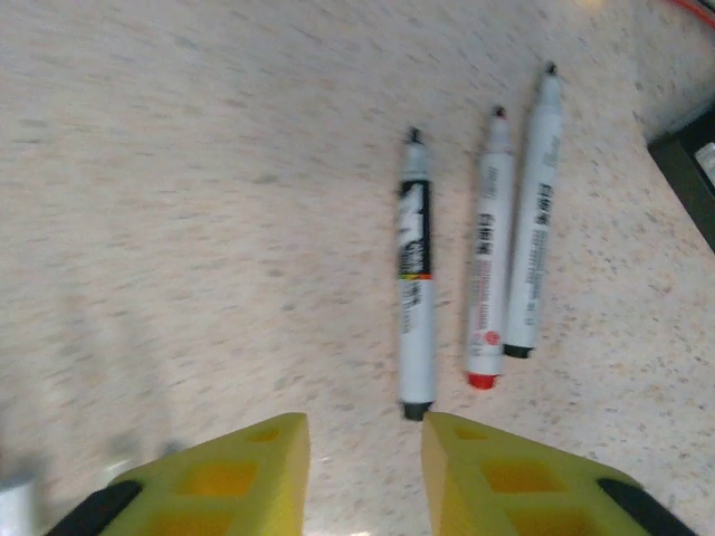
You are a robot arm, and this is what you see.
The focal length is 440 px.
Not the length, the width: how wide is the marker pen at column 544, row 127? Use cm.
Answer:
1.4 cm
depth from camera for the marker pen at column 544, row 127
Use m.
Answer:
0.209 m
